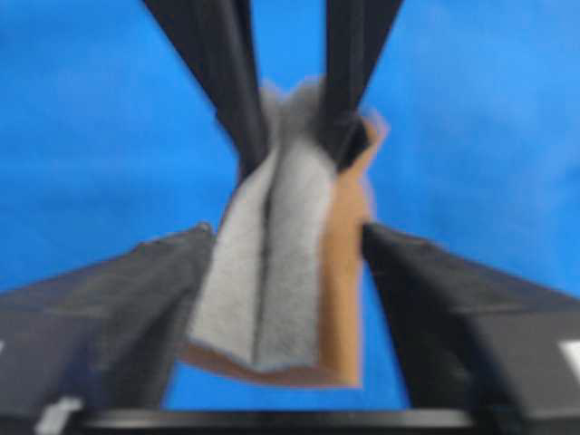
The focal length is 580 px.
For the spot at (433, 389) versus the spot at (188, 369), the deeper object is the spot at (188, 369).
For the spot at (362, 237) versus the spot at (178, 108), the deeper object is the spot at (178, 108).
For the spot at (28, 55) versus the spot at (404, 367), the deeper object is the spot at (28, 55).
